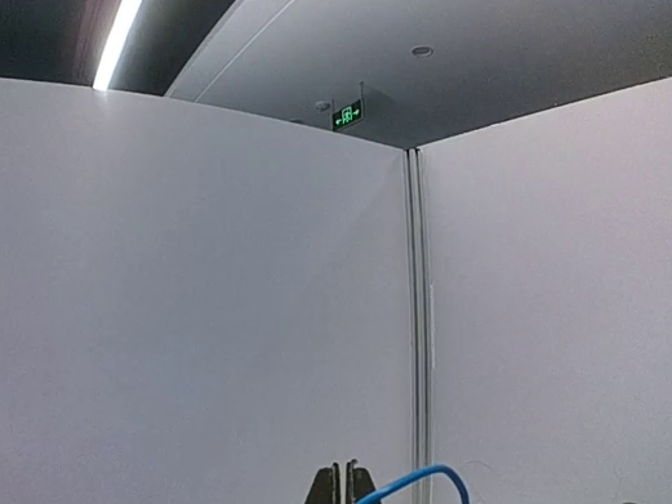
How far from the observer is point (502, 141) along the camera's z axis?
80.7cm

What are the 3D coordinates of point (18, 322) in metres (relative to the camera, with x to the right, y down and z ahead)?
(-0.435, 0.095, 0.482)

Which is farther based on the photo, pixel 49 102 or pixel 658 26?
pixel 658 26

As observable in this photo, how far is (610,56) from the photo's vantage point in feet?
6.272

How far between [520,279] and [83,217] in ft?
2.459

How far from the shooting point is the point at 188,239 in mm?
656

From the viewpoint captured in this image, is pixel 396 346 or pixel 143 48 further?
pixel 143 48

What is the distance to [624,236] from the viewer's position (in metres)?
0.609

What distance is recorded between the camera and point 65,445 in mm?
496

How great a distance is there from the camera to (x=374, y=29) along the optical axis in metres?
2.096

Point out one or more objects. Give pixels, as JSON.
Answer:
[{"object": "cable", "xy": [413, 476]}]

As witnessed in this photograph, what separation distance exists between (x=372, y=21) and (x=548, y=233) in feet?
5.743

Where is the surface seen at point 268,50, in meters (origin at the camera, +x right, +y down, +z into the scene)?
(-0.390, -1.169, 2.332)

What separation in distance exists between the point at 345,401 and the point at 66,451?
511mm

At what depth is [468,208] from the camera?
86.9 centimetres

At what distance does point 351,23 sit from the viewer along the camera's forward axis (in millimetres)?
2058

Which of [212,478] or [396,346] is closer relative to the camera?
[212,478]

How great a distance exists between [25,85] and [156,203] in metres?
0.285
